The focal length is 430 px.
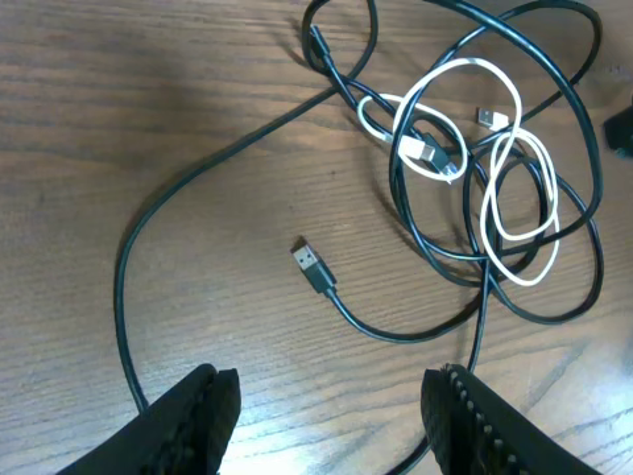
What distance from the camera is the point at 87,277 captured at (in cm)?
22.8

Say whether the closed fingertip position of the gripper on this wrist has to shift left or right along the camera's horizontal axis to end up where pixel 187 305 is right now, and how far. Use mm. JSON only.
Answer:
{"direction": "left", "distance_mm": 74}

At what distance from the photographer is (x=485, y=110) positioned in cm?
33.9

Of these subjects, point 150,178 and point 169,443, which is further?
point 150,178

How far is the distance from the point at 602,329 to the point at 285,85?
320 millimetres

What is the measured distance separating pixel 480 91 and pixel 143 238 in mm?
277

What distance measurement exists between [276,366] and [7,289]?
14.3 centimetres

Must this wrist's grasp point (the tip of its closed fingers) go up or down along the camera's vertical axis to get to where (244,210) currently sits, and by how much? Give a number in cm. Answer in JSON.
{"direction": "up", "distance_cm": 5.0}

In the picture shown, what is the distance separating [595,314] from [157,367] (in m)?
0.338

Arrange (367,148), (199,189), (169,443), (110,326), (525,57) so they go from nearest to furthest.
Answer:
(169,443) < (110,326) < (199,189) < (367,148) < (525,57)

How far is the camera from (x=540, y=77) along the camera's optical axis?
1.209 ft

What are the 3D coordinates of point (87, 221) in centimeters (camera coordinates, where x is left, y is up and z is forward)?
(12.2, 0.9, 23.2)

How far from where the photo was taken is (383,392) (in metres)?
0.273

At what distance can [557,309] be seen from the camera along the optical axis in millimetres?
333

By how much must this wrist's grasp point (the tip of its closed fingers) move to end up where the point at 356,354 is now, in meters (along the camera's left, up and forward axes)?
(-0.023, -0.040, 0.176)

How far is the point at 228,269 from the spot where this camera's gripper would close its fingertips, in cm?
16.7

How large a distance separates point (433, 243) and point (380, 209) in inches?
1.72

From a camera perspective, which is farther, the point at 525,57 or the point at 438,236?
the point at 525,57

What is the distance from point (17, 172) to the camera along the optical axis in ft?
0.738

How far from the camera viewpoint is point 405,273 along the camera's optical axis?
0.959ft

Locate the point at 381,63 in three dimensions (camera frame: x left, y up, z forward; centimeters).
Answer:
(-4.8, 12.8, 31.3)

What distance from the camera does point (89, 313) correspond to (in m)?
0.226

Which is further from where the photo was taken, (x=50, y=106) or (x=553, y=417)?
(x=553, y=417)

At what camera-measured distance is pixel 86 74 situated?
243 mm

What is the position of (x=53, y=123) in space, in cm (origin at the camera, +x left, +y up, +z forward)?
(14.1, 6.1, 23.4)

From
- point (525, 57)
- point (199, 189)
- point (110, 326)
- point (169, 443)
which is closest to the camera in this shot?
point (169, 443)

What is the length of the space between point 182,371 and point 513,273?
245 millimetres
